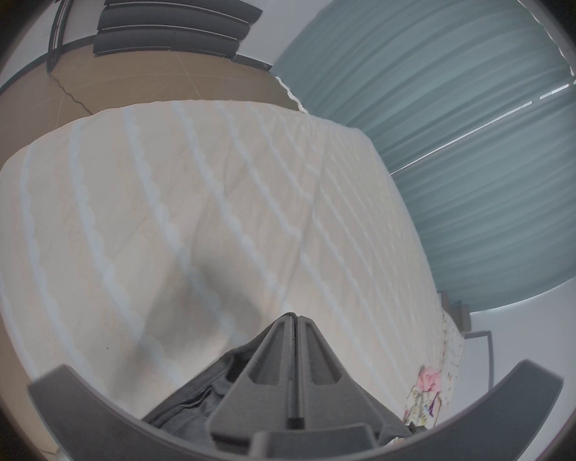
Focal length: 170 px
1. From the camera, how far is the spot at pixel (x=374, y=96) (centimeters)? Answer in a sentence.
The spot at pixel (x=374, y=96) appears at a camera distance of 103.9 centimeters.
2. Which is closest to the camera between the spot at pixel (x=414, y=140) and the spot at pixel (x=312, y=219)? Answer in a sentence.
For the spot at pixel (x=414, y=140) versus the spot at pixel (x=312, y=219), closer to the camera is the spot at pixel (x=312, y=219).
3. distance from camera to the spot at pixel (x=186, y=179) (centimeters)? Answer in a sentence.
As far as I can tell, the spot at pixel (x=186, y=179) is 18.9 centimeters from the camera.
